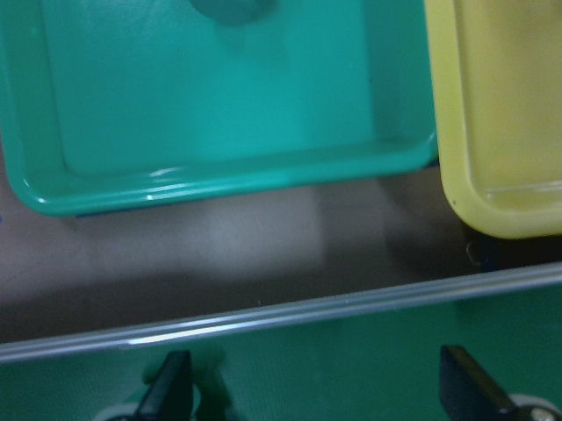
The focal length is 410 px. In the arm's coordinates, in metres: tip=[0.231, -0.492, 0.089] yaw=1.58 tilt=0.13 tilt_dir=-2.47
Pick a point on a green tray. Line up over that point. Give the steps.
Green tray: at (143, 103)
Going straight down, the gripper lands at: (313, 336)
Error right in the image ≈ -0.102 m
Error up in the image ≈ 0.125 m
Image right, in the arm's axes = (cos(yaw), sin(yaw)) = (cos(1.58), sin(1.58)) = (-0.009, 1.000)
Image up, in the arm's axes = (-sin(yaw), cos(yaw)) = (-1.000, -0.009)
Move = error right · image right + error up · image up = -0.102 · (-0.009, 1.000) + 0.125 · (-1.000, -0.009) = (-0.124, -0.103) m
Target = tip + move = (0.231, -0.492) + (-0.124, -0.103) = (0.107, -0.595) m
Distance to move = √((-0.124)² + (-0.103)²) = 0.161 m
Lined up to begin with (within 0.02 m)? 0.161 ≥ 0.02, so no
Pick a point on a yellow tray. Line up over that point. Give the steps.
Yellow tray: at (494, 48)
Going straight down, the gripper lands at: (313, 336)
Error right in the image ≈ 0.106 m
Error up in the image ≈ 0.147 m
Image right, in the arm's axes = (cos(yaw), sin(yaw)) = (cos(1.58), sin(1.58)) = (-0.009, 1.000)
Image up, in the arm's axes = (-sin(yaw), cos(yaw)) = (-1.000, -0.009)
Move = error right · image right + error up · image up = 0.106 · (-0.009, 1.000) + 0.147 · (-1.000, -0.009) = (-0.148, 0.105) m
Target = tip + move = (0.231, -0.492) + (-0.148, 0.105) = (0.083, -0.387) m
Distance to move = √((-0.148)² + 0.105²) = 0.181 m
Lined up to begin with (within 0.02 m)? 0.181 ≥ 0.02, so no
